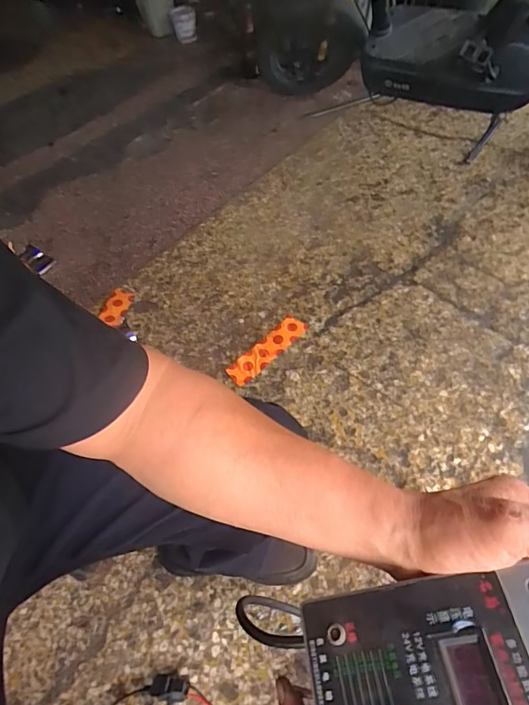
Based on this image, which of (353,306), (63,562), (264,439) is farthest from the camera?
(353,306)

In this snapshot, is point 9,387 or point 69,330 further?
point 69,330

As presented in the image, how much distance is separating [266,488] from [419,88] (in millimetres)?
1401

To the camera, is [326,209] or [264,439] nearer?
[264,439]

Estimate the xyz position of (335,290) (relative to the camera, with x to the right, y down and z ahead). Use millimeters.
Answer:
(177, -155, 1045)

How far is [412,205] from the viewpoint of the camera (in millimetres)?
1201

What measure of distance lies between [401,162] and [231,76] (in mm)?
845

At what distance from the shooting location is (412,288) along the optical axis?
103.5cm

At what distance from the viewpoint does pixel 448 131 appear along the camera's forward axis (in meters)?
1.40

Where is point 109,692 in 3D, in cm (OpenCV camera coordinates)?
(-23.2, 50.8, 62.2)

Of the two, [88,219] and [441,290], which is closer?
[441,290]

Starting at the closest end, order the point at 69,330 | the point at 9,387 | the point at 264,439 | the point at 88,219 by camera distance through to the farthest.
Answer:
the point at 9,387 < the point at 69,330 < the point at 264,439 < the point at 88,219

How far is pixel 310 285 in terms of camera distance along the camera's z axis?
1058 millimetres

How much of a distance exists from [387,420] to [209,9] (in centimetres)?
226.6

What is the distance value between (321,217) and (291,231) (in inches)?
3.71

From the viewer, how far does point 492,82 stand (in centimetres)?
113.5

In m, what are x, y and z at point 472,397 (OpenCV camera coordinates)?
(0.429, 0.093, 0.859)

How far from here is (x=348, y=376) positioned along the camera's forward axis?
905 mm

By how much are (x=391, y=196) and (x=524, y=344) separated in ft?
1.89

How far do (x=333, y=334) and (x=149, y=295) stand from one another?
1.551 ft

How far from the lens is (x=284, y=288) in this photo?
105.5 centimetres

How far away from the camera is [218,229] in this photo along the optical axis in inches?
46.86

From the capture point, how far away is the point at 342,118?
146.2cm
